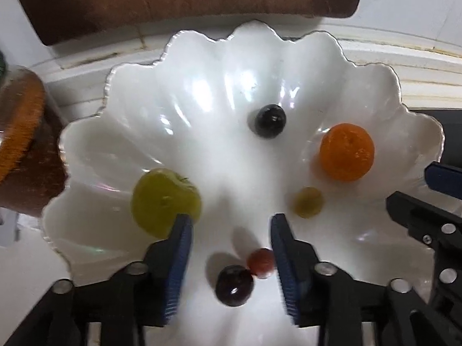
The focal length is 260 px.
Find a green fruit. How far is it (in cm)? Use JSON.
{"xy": [162, 194], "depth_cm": 15.6}
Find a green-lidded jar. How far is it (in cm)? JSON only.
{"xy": [11, 109], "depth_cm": 11.4}
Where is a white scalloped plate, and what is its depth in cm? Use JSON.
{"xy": [181, 113], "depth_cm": 21.6}
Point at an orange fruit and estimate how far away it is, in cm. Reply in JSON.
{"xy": [346, 147], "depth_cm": 17.7}
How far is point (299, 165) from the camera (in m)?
0.210
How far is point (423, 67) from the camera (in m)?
0.243
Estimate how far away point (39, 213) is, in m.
0.167
